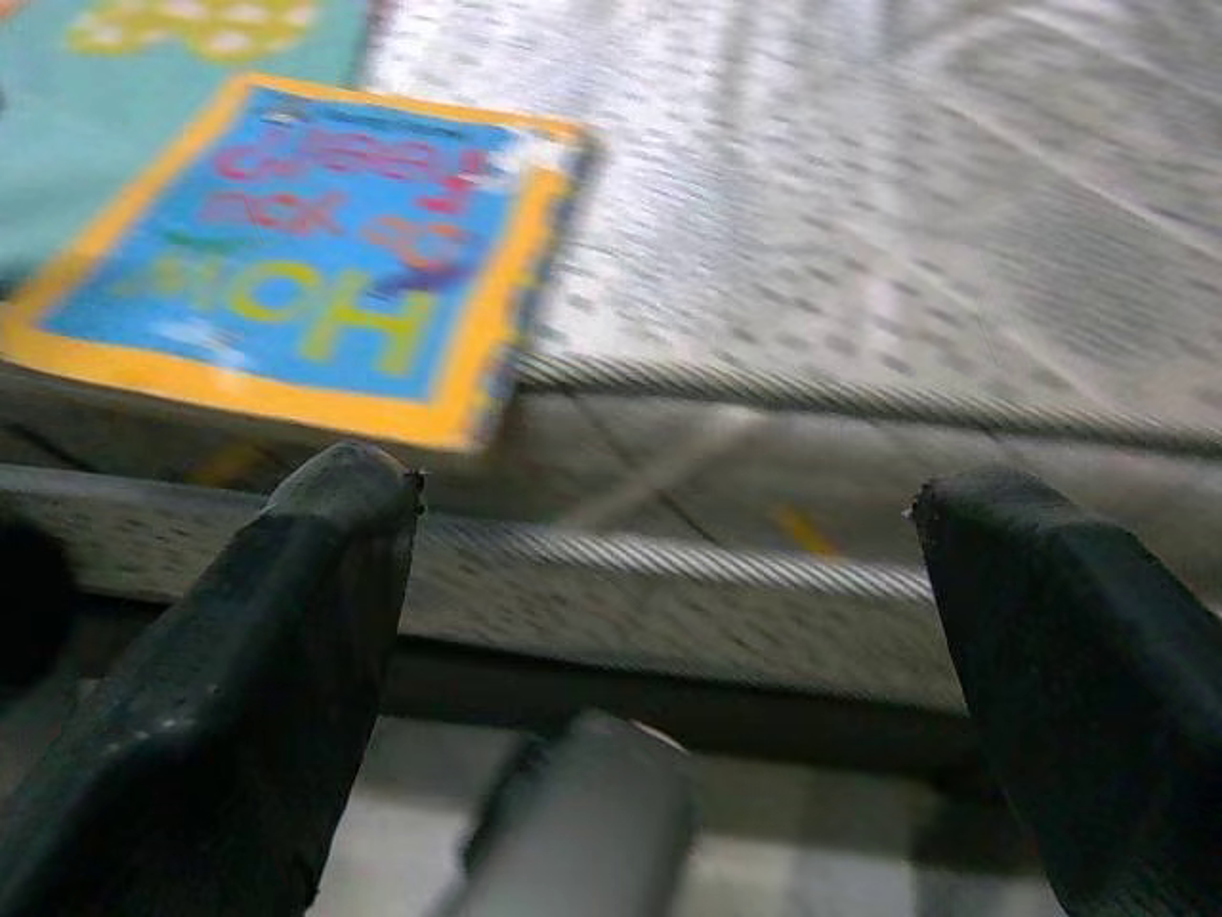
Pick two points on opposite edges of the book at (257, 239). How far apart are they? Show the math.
True size ≈ 16.2 cm
Edge pixels: (104, 211), (535, 292)
Size in the image = √((535 - 104)² + (292 - 211)²) = 439 px
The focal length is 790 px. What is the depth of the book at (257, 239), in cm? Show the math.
Distance = focal length × true size / size in the image = 790 × 16.2 / 439 = 29.2 cm
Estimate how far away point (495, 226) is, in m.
0.291
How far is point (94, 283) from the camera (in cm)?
26.3
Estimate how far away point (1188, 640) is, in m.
0.060
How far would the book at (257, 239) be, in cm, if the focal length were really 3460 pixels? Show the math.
Distance = focal length × true size / size in the image = 3460 × 16.2 / 439 = 127.7 cm
